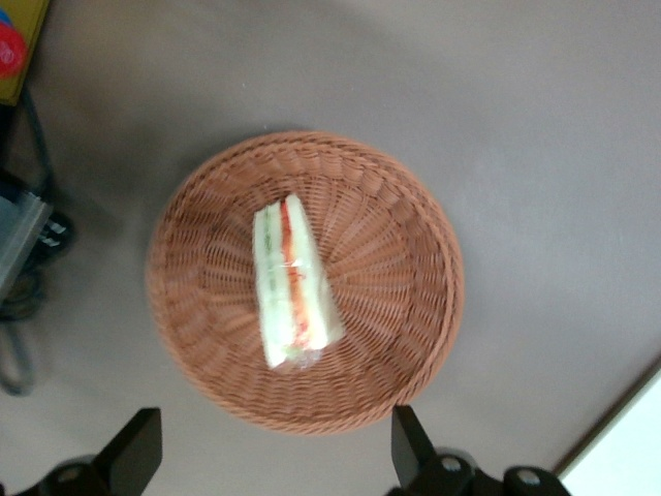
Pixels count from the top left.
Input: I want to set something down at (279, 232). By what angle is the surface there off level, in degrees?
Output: around 52 degrees
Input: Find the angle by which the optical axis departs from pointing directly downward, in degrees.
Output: around 13 degrees
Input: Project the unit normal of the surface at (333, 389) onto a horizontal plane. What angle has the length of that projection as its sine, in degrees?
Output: around 60 degrees
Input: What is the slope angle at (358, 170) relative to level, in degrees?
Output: around 60 degrees
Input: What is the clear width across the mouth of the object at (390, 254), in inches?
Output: around 11 inches
